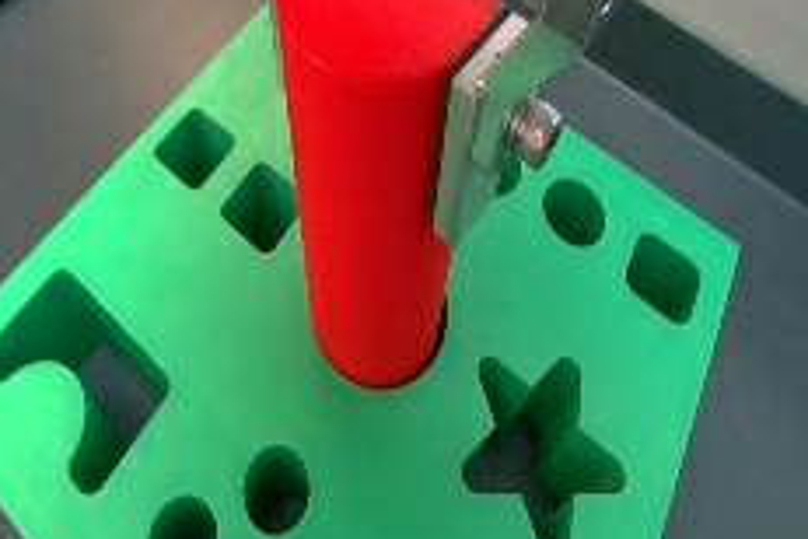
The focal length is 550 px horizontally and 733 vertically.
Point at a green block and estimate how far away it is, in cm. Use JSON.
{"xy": [585, 313], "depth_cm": 21.0}
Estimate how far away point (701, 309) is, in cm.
21.3
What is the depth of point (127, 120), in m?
0.299
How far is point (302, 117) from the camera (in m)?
0.123
